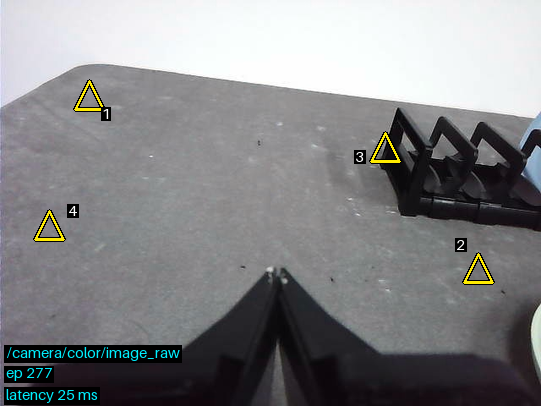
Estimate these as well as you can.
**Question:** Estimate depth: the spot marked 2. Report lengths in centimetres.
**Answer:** 35 centimetres

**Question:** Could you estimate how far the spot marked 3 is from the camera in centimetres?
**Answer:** 51 centimetres

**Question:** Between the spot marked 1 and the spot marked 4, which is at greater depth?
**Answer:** The spot marked 1

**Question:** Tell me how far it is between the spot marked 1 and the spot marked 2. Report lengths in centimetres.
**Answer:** 56 centimetres

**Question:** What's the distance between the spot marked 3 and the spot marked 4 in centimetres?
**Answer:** 39 centimetres

